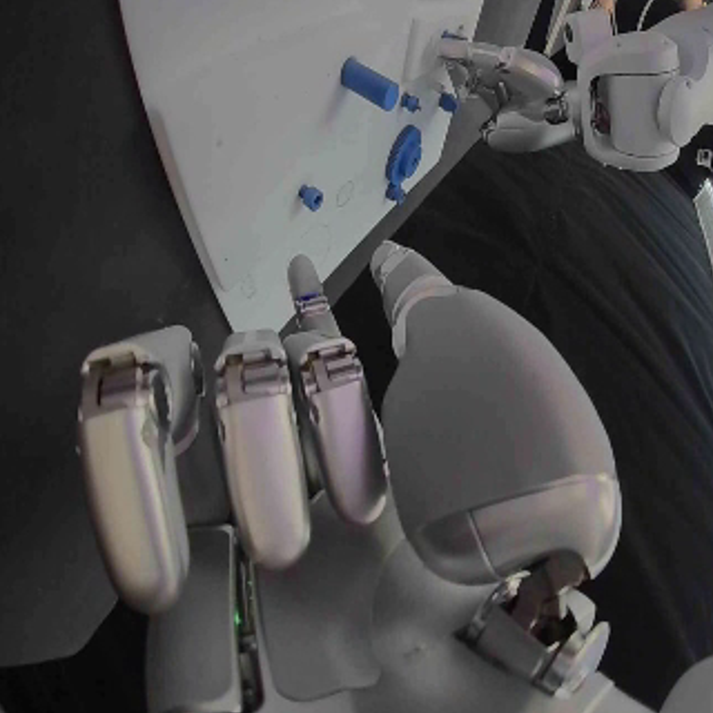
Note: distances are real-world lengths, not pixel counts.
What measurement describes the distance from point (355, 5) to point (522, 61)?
161 millimetres

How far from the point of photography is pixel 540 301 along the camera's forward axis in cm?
80.5

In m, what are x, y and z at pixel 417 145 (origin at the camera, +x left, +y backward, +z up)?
(-0.067, -0.302, 0.192)

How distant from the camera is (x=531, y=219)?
3.050ft

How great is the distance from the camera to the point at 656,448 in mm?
670

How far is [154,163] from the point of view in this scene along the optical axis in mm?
119

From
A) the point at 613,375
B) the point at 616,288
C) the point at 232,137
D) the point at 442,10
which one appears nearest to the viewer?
the point at 232,137

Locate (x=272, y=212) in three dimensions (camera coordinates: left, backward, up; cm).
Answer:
(5.6, -18.3, 7.3)

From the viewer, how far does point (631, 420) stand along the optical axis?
702mm

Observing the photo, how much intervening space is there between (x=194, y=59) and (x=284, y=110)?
5.8cm

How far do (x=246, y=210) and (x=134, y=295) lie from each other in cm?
7.8

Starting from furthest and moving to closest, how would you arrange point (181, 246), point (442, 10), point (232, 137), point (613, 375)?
point (613, 375) > point (442, 10) > point (181, 246) > point (232, 137)

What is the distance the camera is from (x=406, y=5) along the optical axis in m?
0.162

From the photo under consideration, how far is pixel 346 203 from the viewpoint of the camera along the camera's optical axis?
0.277 metres

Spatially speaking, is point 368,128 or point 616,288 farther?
point 616,288

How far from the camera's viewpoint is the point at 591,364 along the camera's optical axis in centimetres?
75.6

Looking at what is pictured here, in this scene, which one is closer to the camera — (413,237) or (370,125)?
(370,125)

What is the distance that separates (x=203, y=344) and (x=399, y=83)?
0.816ft

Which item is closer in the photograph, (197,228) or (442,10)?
(197,228)

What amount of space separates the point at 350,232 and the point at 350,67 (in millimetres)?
175

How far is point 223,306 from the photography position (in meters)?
0.215

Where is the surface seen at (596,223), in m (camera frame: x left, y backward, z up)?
(-1.092, -1.026, 0.459)

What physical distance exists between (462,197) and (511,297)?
324 millimetres
